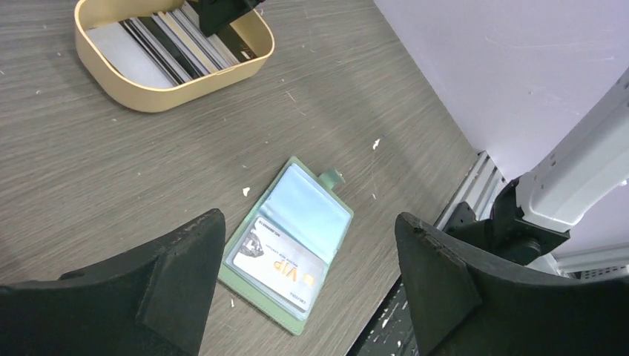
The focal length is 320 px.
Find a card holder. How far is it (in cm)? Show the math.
Pixel: (282, 246)
Edge pixels: (256, 306), (314, 174)
Apparent size = √((314 − 256)² + (306 − 174)²) = 144 px
Actual size ≈ 15.6 cm
Distance = focal length × actual size / apparent size = 320 × 15.6 / 144 = 34.7 cm
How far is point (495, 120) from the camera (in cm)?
65.3
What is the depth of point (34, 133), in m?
0.238
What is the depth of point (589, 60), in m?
0.530
